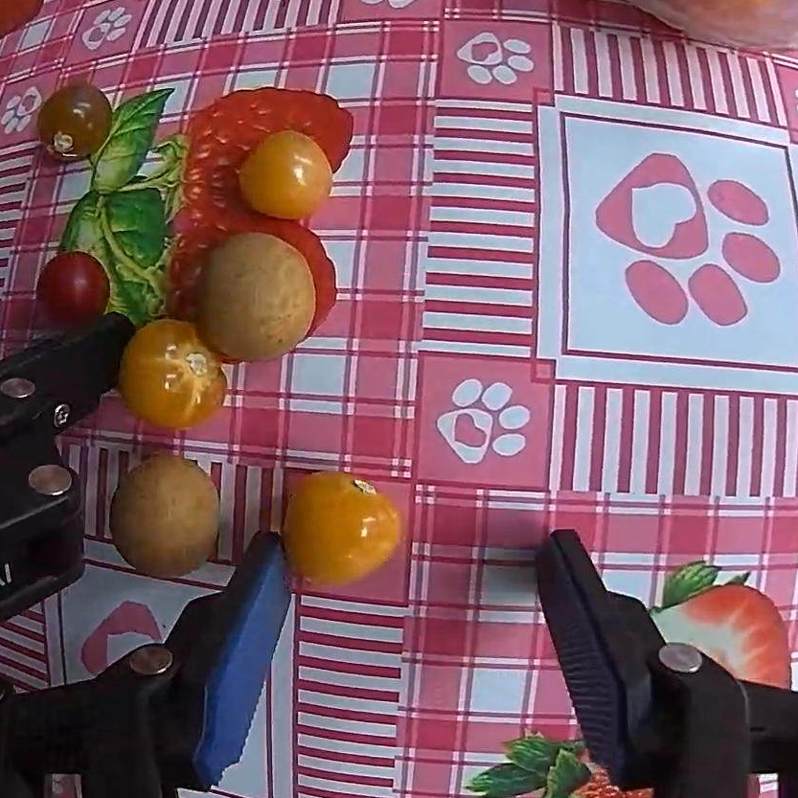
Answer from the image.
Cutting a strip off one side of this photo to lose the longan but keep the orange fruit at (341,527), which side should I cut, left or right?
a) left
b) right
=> a
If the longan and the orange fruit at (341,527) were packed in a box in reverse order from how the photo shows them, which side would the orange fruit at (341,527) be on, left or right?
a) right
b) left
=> b
